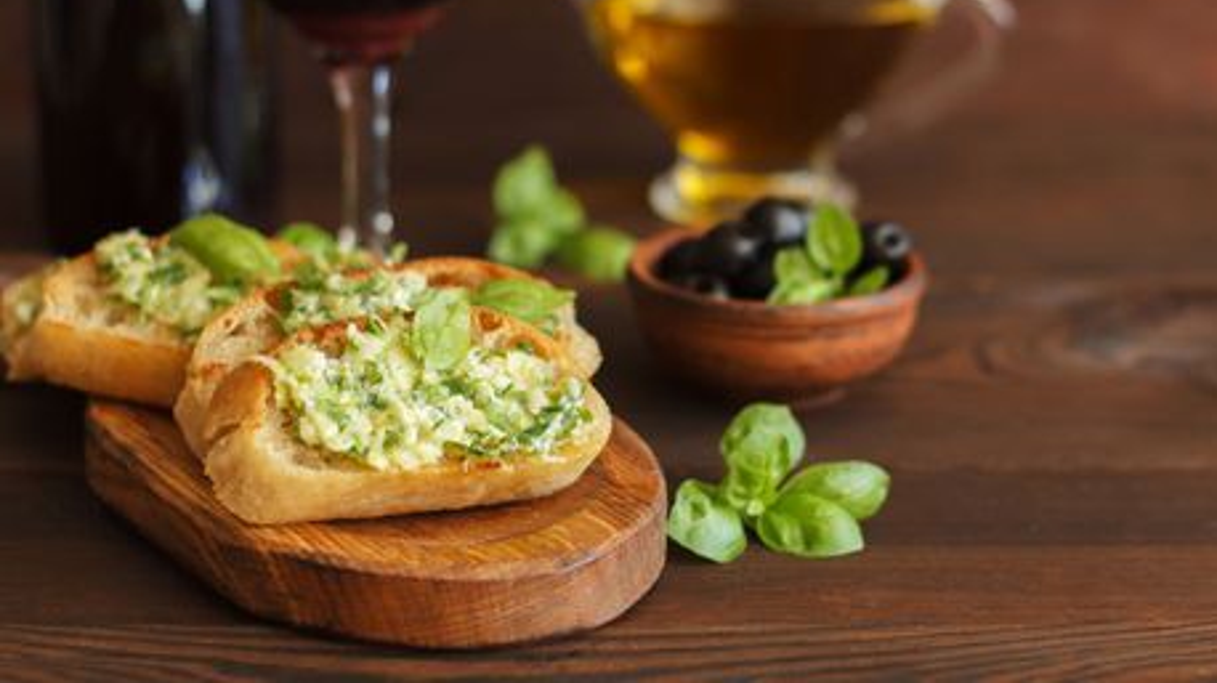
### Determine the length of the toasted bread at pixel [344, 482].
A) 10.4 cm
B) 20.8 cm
A

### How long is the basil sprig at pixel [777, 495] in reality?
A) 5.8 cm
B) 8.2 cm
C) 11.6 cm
A

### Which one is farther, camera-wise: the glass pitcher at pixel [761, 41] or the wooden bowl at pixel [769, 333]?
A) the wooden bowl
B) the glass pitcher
B

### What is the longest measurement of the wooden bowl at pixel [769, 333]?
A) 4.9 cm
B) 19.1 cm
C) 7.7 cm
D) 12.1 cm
C

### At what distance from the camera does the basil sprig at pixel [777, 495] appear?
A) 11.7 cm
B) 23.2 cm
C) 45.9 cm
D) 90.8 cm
D

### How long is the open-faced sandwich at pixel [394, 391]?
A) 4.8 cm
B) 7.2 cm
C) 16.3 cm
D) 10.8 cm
D

